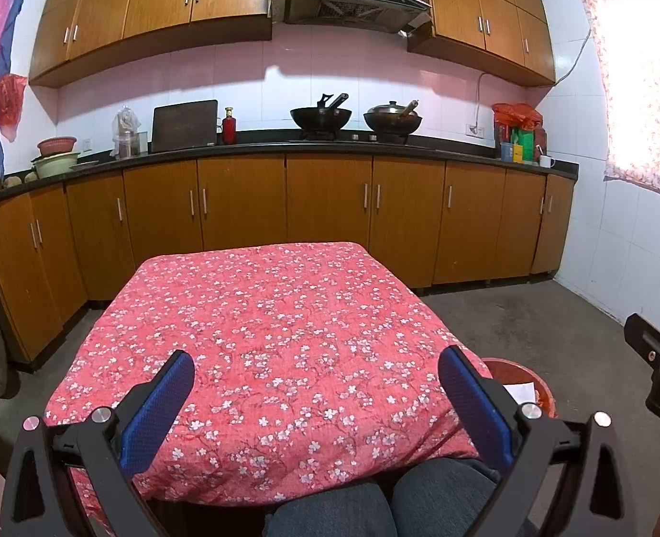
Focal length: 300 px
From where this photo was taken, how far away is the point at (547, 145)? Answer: 64.4 inches.
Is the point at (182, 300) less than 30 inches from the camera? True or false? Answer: True.
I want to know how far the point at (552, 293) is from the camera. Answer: 60.6 inches.
